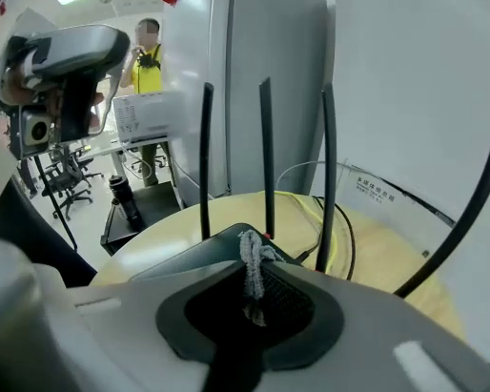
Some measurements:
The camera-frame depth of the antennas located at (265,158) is 14.6 cm.
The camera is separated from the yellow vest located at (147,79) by 73.4 cm.
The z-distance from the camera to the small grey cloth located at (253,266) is 10.2 cm.
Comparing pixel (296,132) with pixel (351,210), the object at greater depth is pixel (296,132).
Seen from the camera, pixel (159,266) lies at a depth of 13.6 cm.
